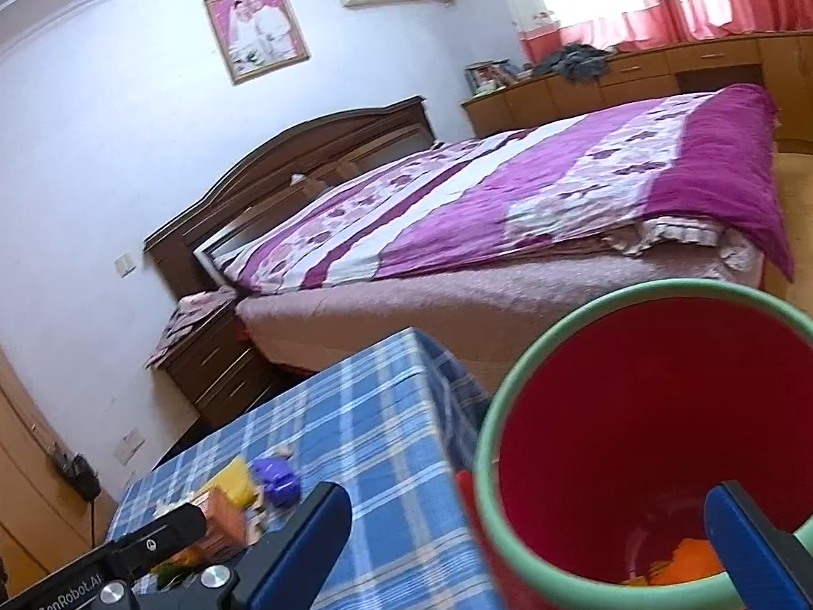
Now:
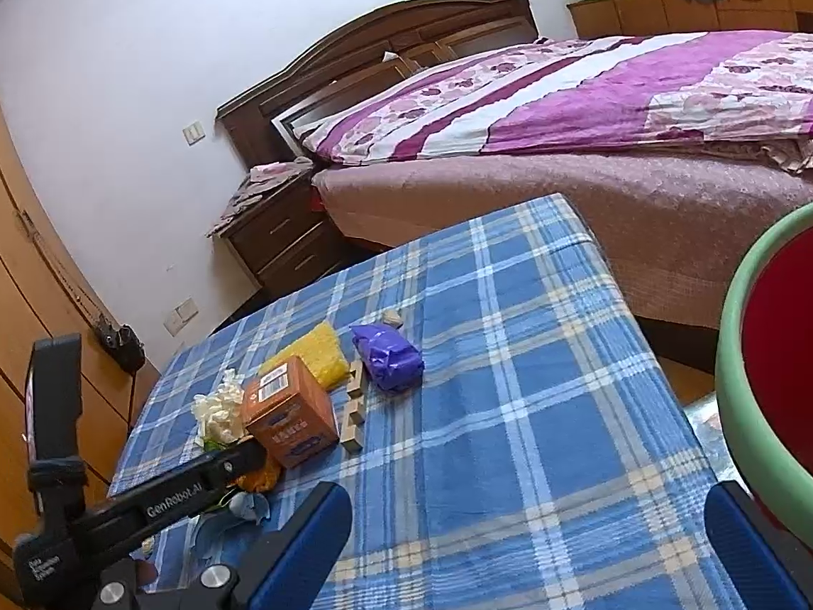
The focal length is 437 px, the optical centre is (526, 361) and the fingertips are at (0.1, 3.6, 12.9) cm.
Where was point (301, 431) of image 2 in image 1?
[219, 540]
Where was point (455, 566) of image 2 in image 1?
out of view
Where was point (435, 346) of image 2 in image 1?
[310, 471]
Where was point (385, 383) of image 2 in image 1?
[275, 501]
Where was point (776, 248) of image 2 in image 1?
[544, 355]
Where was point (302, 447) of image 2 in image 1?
[222, 552]
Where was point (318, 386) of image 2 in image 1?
[233, 507]
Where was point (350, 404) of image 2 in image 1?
[256, 518]
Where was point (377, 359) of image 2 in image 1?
[266, 485]
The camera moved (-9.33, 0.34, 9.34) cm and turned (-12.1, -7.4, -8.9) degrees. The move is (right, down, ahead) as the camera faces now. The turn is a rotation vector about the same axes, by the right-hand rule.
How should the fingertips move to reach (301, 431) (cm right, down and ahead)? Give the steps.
In image 1: (219, 540)
Lens distortion: too large to triangulate
Estimated depth ≈ 23.8 cm
Right of the camera ≈ -13.7 cm
Down from the camera ≈ 4.2 cm
Offset = (right, down, depth) − fingertips = (-13.7, 4.2, 23.8) − (0.1, 3.6, 12.9) = (-13.8, 0.6, 10.9) cm
Between the fingers? no
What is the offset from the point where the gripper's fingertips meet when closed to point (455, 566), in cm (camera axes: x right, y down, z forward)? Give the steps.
In image 1: out of view, so can't triangulate
Estimated depth ≈ 17.7 cm
Right of the camera ≈ -3.2 cm
Down from the camera ≈ 9.1 cm
Offset = (right, down, depth) − fingertips = (-3.2, 9.1, 17.7) − (0.1, 3.6, 12.9) = (-3.3, 5.5, 4.8) cm
Between the fingers? no
